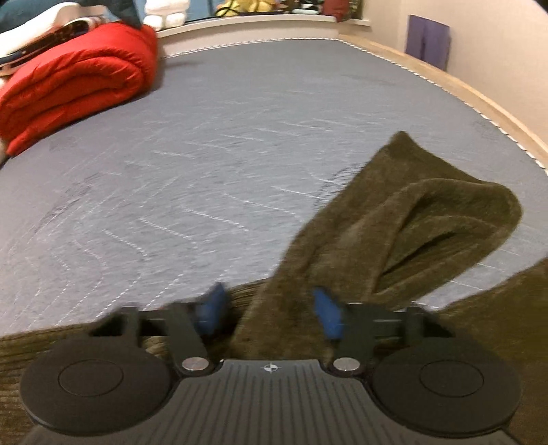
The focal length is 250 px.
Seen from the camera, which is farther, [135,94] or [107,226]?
[135,94]

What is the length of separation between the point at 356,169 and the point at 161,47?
1.070 metres

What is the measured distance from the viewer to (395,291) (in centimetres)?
16.0

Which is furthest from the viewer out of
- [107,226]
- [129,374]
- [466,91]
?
[466,91]

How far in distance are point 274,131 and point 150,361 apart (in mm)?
373

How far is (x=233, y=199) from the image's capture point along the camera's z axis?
0.929 feet

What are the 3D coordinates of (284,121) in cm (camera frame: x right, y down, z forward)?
(1.8, -18.0, 39.6)

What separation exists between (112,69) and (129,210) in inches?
18.94

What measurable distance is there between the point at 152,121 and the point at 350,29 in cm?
110.1

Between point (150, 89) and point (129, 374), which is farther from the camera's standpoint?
point (150, 89)

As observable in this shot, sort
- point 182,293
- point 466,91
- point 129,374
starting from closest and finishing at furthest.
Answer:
point 129,374 → point 182,293 → point 466,91

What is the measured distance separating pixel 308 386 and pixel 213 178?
0.953ft

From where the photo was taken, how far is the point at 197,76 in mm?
616

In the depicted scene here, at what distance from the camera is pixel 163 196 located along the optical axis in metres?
0.294

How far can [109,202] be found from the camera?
0.295 metres

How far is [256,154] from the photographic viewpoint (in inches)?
13.31

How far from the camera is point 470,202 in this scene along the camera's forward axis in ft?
0.718

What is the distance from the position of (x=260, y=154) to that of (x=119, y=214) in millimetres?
202

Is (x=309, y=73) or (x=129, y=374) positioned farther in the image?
(x=309, y=73)

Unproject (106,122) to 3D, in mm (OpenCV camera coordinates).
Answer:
(-407, -264, 482)

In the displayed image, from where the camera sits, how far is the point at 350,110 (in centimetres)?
42.4

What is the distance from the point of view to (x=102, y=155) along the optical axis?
380 mm

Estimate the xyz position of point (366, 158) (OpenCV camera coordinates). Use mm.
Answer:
(127, -99, 324)
